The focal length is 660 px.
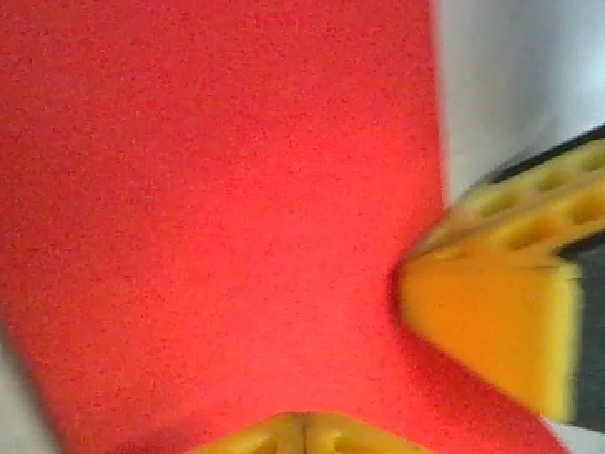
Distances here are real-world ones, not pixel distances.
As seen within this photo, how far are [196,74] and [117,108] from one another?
1.3 cm

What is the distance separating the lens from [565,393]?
0.418ft

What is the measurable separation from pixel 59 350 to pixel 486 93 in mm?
114

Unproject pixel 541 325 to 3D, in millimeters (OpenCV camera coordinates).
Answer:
(45, 18, 123)

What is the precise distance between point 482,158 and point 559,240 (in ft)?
0.140

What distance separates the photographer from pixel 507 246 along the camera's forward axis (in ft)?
0.440

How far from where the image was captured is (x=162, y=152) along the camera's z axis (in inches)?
3.56

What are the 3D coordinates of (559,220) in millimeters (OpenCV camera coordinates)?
(52, -1, 132)

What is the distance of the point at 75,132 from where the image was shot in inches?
3.15

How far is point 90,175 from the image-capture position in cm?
8.3

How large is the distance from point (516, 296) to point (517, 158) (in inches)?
2.60

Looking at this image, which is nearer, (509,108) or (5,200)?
(5,200)

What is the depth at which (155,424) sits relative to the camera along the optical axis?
104mm

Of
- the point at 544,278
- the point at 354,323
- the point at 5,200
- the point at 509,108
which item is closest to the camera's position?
the point at 5,200

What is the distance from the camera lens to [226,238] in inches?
4.12

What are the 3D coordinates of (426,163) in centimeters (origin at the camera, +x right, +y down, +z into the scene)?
(2.7, -1.4, 14.4)

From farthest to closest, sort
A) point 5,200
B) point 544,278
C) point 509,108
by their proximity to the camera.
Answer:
point 509,108, point 544,278, point 5,200

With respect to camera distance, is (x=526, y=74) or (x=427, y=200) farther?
(x=526, y=74)

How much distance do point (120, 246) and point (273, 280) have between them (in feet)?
0.109

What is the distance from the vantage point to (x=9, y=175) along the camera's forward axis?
7.5 centimetres

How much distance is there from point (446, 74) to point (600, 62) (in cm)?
9.7

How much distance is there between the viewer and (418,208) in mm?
146

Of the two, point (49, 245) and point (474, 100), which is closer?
point (49, 245)
